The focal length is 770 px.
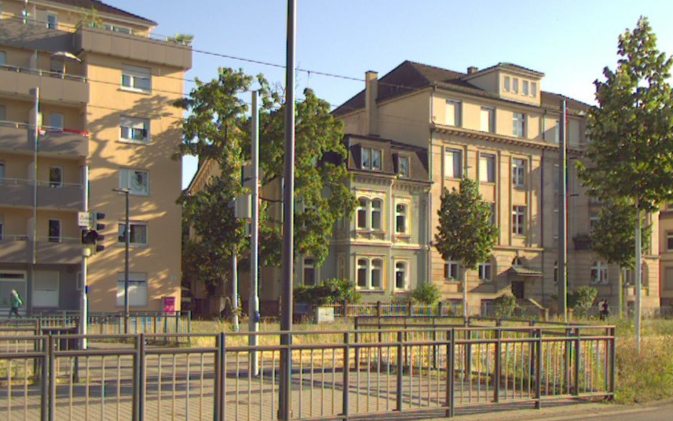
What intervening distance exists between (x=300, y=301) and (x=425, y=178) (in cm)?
1350

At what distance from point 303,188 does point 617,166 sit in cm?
2816

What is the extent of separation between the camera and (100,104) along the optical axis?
41.5 m

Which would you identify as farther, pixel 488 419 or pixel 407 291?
pixel 407 291

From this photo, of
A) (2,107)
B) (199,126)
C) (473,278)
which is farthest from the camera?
(473,278)

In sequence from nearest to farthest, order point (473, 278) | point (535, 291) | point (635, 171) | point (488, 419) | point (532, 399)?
point (488, 419) < point (532, 399) < point (635, 171) < point (473, 278) < point (535, 291)

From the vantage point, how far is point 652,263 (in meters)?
81.2

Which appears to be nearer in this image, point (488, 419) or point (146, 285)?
point (488, 419)

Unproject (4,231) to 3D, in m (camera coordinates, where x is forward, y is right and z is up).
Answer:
(39.23, -17.39, -1.02)

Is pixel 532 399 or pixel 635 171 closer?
pixel 532 399

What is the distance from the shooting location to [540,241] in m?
64.0

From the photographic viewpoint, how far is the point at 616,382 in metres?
11.0

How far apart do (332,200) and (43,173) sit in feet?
52.9

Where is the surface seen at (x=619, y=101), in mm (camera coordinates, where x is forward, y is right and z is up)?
(13649, 4728, 1733)

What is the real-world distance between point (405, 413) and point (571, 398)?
271cm

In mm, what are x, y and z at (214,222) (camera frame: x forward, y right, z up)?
(25110, -4000, -389)

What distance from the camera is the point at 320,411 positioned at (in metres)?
8.42

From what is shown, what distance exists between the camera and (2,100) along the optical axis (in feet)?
130

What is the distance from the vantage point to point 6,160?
130ft

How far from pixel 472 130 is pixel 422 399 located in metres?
53.1

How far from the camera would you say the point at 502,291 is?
185 ft

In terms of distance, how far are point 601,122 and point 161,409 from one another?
28.7ft

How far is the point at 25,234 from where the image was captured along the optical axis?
38.4 metres
